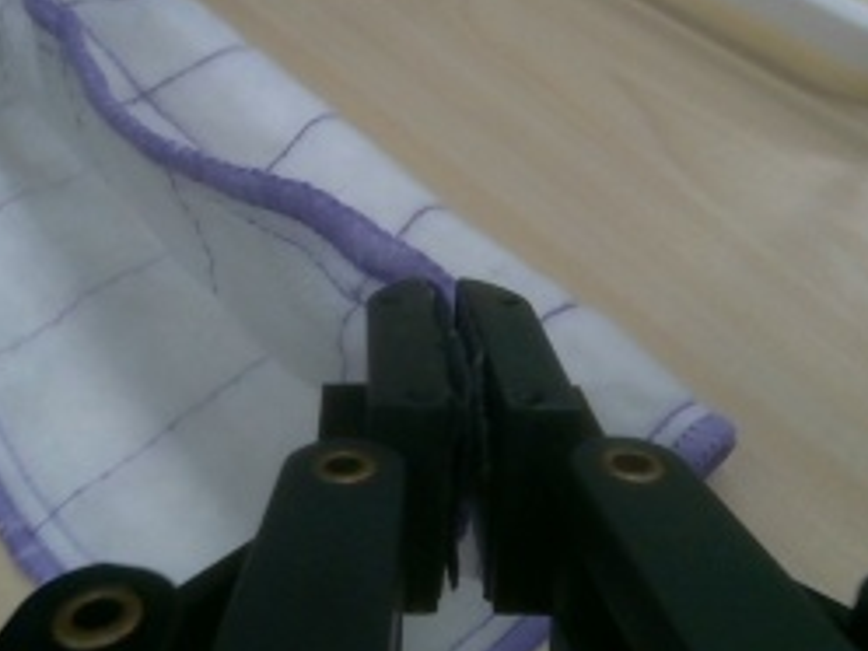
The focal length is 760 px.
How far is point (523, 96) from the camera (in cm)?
24.9
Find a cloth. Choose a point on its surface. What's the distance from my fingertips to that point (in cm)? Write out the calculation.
Where the fingertips would meet: pixel (429, 349), depth ≈ 11.2 cm
Cloth: pixel (120, 229), depth ≈ 21.2 cm
Forward = object depth - fingertip depth = 21.2 - 11.2 = 10.0 cm
Right of the fingertips ≈ -7.8 cm
Down from the fingertips ≈ -2.6 cm
Distance = √(forward² + right² + down²) = √(10.0² + (-7.8)² + (-2.6)²) = 12.9 cm
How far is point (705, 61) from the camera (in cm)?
25.9
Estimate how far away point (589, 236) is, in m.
0.216
